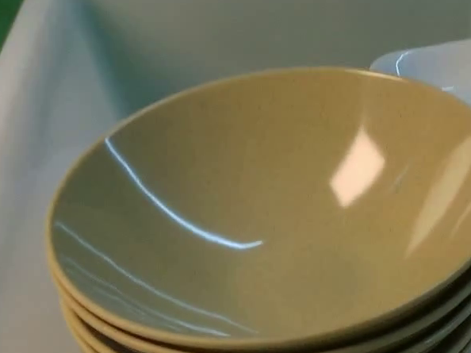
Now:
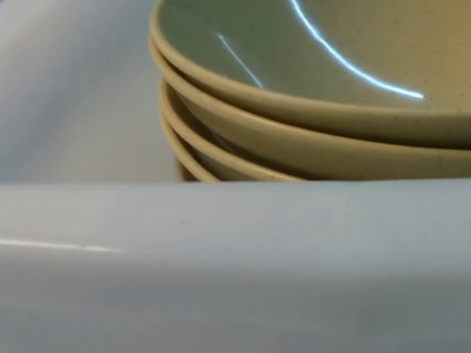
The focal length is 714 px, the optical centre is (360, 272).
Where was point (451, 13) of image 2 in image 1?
[279, 159]
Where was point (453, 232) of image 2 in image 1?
out of view
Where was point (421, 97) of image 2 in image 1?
[266, 227]
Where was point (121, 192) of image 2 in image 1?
out of view
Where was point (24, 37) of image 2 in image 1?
out of view
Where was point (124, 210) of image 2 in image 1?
out of view
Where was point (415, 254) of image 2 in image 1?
out of view
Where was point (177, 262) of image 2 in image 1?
out of view
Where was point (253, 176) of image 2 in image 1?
out of view
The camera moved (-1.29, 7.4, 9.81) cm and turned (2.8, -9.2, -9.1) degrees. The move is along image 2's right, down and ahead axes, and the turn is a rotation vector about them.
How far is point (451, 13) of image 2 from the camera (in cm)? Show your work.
Same point in image 1: (279, 159)
Lens distortion: small
Without the rotation = (279, 159) rotated by (-2.8, 9.2, 9.1) degrees = (410, 193)
Shift in y = 193 - 13 = 180 px
Pixels from centre = 193 - 272 = -79 px
Depth = (focal length * move down - pixels from centre * move ahead) / shift = (714 * 7.4 - (-79) * 9.81) / 180 = (5283.6 - (-774.99)) / 180 = 6058.59 / 180 = 33.7 cm
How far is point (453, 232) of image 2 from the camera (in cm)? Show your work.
Same point in image 1: out of view, so can't triangulate
Depth ≈ 13.0 cm
